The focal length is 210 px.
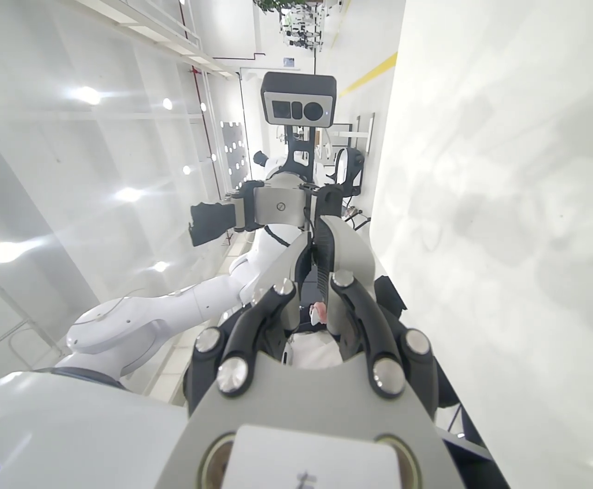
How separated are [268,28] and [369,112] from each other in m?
4.897

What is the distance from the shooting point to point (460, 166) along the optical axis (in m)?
0.235

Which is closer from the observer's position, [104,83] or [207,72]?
[104,83]

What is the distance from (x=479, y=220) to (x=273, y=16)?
23.962 ft

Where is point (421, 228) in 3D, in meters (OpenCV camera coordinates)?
(0.161, 0.000, 0.309)

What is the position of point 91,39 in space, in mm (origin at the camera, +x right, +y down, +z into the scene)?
(-3725, -3155, 3394)

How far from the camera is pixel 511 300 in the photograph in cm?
17.6

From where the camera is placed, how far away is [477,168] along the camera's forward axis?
213 mm

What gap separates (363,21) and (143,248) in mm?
5463

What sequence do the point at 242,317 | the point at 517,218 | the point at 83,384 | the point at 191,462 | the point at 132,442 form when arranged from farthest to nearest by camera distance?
the point at 83,384
the point at 132,442
the point at 517,218
the point at 242,317
the point at 191,462

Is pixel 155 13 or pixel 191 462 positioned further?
pixel 155 13

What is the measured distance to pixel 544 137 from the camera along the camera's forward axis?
154 mm

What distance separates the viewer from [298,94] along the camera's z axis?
0.597ft

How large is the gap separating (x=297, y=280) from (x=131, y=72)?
615.4 cm

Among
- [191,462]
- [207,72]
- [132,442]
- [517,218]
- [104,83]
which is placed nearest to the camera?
[191,462]

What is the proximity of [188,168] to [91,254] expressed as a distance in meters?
2.828

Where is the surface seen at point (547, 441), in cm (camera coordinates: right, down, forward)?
(16.7, 15.2, 14.5)

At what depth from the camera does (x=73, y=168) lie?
3.155 metres

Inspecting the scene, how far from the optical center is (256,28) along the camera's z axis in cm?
529.7

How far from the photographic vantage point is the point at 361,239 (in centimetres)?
10.5

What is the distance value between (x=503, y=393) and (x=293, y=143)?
0.313 meters

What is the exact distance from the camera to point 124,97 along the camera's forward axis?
3.910 metres

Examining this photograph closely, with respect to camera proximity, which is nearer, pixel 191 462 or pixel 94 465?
pixel 191 462
